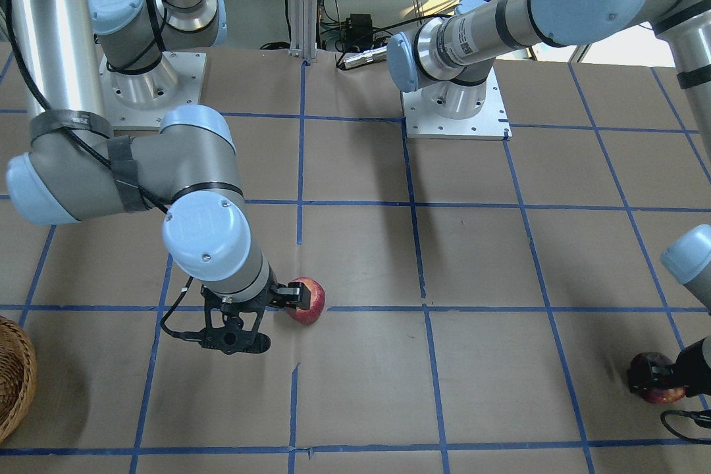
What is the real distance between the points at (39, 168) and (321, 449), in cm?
56.2
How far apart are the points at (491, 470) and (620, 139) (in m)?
0.83
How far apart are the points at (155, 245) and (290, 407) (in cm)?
41.4
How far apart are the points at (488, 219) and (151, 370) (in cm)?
72.0
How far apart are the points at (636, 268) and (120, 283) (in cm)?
102.0
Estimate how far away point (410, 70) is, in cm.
89.9
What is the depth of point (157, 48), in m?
0.96
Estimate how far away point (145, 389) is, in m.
0.77
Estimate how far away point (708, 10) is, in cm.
56.9
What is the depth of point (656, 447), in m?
0.76
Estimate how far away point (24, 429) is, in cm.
72.5
